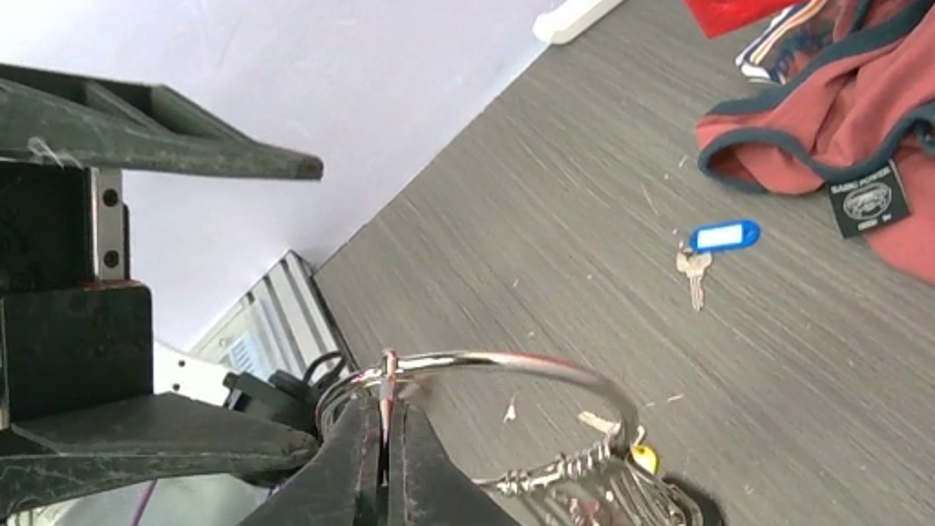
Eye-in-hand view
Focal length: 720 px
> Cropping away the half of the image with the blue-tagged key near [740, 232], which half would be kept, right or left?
Left
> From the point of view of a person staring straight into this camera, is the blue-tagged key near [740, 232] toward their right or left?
Left
